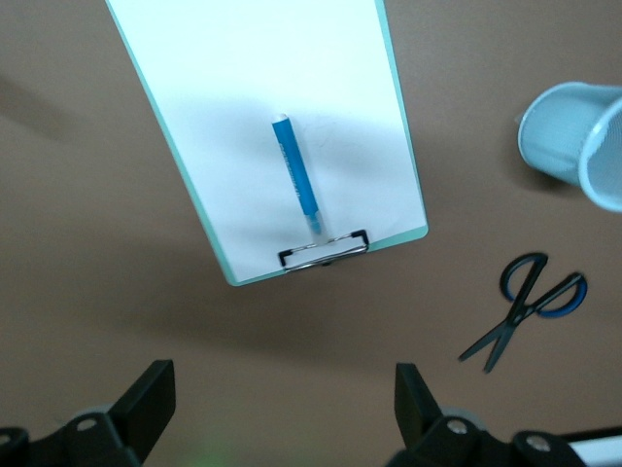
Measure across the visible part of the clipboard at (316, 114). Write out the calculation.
Actual span ≈ 22.4 cm
Opposite edges: (169, 144), (402, 97)
Span in pixels = √((402 - 169)² + (144 - 97)²) = 238 px
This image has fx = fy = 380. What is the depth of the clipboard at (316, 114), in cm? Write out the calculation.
Depth = focal length · actual span / span in pixels = 380 · 22.4 / 238 = 35.8 cm
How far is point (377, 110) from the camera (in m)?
0.346
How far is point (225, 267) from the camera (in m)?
0.410
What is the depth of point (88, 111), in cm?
35.0
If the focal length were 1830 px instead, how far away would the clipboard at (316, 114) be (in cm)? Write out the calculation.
Depth = focal length · actual span / span in pixels = 1830 · 22.4 / 238 = 172.2 cm
